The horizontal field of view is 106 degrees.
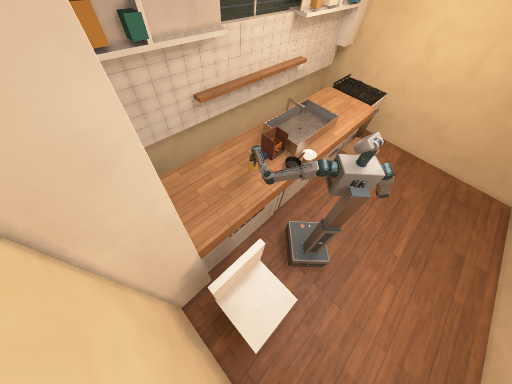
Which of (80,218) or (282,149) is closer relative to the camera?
(80,218)

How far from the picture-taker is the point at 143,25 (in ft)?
4.379

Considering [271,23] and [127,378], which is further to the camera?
[271,23]

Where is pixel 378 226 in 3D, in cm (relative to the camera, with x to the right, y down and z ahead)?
(180.3, 50.8, 283.0)

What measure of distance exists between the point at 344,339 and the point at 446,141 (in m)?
3.706

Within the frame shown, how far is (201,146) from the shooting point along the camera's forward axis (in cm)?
292.2

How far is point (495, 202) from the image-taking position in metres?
3.288

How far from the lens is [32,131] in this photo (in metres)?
0.411

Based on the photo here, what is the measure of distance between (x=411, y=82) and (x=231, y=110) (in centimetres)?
312.8

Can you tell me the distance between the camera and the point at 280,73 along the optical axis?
9.644 feet

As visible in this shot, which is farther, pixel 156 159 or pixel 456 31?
pixel 456 31

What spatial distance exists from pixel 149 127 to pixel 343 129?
7.827 feet

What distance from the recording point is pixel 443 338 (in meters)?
2.077

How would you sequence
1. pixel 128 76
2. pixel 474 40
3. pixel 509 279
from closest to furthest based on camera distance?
pixel 128 76
pixel 509 279
pixel 474 40

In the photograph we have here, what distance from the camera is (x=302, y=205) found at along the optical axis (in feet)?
9.654

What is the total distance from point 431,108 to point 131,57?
4387 millimetres

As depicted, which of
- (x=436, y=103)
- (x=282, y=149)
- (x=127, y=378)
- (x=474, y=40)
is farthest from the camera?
(x=436, y=103)

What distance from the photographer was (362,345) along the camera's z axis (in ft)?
6.514

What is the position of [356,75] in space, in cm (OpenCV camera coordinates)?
(199.6, -231.4, 381.8)

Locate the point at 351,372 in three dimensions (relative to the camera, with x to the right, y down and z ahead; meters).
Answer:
(0.922, 1.742, 1.855)

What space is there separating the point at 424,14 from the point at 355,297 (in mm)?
4064

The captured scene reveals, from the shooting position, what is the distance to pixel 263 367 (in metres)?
1.827

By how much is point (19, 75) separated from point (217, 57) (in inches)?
83.09
